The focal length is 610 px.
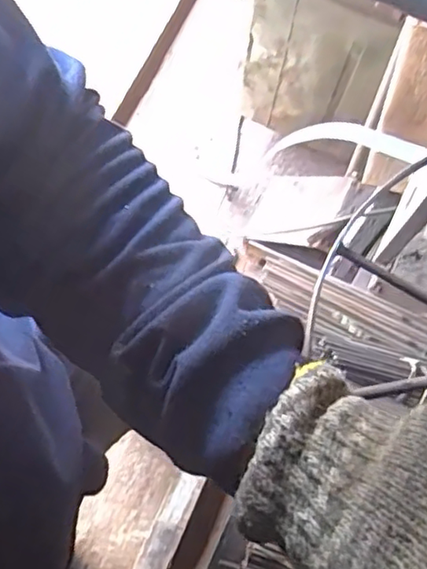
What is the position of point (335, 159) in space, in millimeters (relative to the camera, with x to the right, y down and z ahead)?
(267, -276, 1297)

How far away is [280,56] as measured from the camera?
3.555 ft

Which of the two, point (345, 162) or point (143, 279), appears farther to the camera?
point (345, 162)

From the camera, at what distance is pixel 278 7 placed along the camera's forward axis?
97.9cm

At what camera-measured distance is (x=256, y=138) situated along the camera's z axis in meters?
1.386

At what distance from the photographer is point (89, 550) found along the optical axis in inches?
46.53

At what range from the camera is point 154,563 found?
1128mm

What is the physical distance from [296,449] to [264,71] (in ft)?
3.457

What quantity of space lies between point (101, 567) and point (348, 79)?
3.283 feet

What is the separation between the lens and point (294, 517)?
0.639 feet

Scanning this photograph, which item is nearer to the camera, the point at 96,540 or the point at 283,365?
the point at 283,365

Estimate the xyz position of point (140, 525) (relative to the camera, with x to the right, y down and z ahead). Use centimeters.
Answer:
(-13.5, 44.9, 118.6)

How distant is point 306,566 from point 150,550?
3.366 feet

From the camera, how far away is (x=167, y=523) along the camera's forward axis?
1.135 metres

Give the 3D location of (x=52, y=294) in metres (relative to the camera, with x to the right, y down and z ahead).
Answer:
(-0.071, 0.004, 0.272)

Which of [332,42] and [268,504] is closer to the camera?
[268,504]

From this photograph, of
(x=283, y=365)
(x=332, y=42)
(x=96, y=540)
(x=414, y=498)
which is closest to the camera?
(x=414, y=498)

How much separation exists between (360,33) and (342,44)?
54mm

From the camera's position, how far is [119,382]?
0.258 m

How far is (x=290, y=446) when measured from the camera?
200 mm

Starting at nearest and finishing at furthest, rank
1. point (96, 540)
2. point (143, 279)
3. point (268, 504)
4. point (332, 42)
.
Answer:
point (268, 504), point (143, 279), point (332, 42), point (96, 540)

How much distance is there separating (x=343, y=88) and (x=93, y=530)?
0.946 m

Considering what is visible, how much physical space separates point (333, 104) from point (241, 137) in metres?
0.336
